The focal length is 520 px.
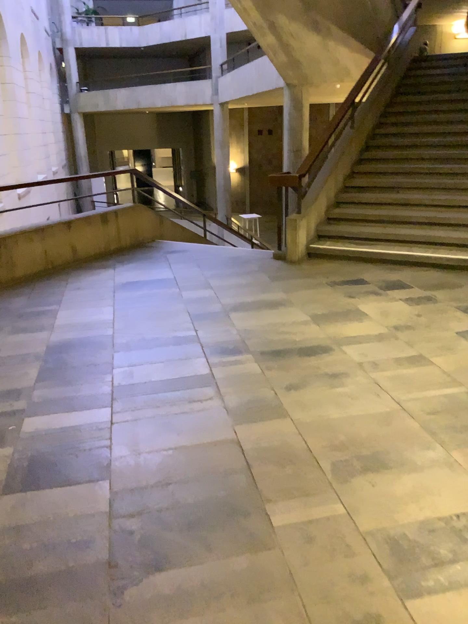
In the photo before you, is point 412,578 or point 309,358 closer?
point 412,578

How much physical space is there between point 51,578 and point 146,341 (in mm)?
2037

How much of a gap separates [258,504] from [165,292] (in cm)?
291

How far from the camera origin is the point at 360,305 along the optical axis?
4.23 metres

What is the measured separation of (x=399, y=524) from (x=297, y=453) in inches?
22.2

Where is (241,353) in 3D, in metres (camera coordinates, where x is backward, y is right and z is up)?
(-3.43, 0.06, -0.32)

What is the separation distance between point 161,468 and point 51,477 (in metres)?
0.48

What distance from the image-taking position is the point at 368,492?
212cm

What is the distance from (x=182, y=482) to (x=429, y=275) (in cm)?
361

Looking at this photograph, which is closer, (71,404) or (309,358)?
(71,404)

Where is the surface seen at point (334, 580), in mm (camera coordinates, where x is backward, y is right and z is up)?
(-1712, 334, -911)

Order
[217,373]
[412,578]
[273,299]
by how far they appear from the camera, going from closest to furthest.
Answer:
[412,578]
[217,373]
[273,299]

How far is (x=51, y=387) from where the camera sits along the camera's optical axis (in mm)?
3041

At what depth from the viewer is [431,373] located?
121 inches

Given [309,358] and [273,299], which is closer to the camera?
[309,358]

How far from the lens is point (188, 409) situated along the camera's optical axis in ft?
9.14

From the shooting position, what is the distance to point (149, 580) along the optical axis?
1.74 metres

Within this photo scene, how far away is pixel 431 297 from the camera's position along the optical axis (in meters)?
4.35

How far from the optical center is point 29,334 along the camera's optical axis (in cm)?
386

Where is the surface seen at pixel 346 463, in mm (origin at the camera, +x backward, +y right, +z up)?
(-2301, 504, -703)

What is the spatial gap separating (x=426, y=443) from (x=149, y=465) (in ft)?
4.23

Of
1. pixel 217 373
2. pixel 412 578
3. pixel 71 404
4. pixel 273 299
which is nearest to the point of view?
pixel 412 578

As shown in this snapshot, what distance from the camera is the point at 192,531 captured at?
1937 millimetres
